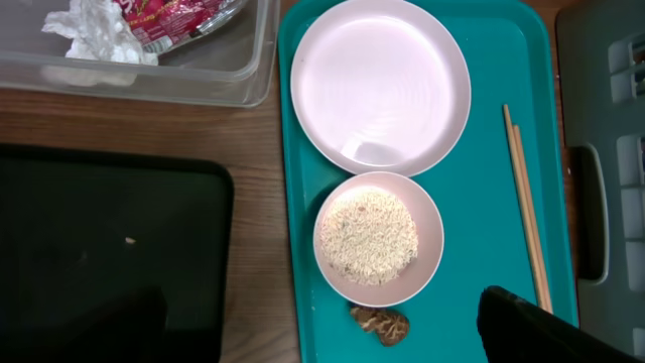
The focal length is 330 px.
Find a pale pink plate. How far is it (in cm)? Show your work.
Position in the image: (381, 80)
Edge pixels: (291, 88), (470, 88)
Span in pixels = 470 - 291 = 179 px
True span: about 18.6 cm
Distance = focal length * true span / span in pixels = 330 * 18.6 / 179 = 34.3 cm
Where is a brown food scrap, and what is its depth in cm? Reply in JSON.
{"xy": [379, 321], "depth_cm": 30.5}
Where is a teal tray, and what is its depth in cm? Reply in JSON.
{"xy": [498, 30], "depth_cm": 37.6}
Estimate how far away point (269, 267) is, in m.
0.323
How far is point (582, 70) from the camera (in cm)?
35.5
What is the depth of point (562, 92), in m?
0.377
